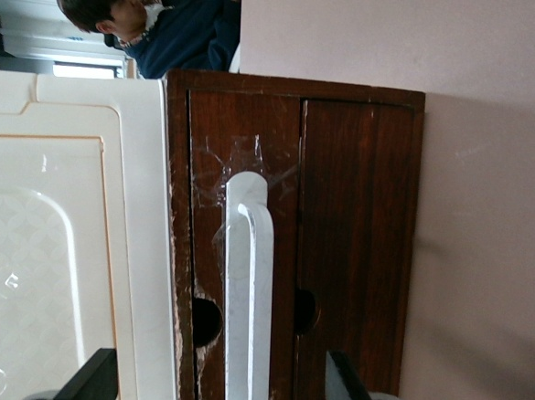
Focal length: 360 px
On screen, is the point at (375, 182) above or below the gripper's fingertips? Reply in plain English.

In the image, the point at (375, 182) is above the gripper's fingertips.

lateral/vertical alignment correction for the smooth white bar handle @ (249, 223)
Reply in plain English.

Lining up the fingers on the smooth white bar handle means moving them 15 mm right and 42 mm up.

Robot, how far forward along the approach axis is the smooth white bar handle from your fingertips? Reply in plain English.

Along the tool axis, the smooth white bar handle sits beyond the tool tip by 73 mm.

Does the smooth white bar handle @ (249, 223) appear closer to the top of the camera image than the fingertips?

Yes.

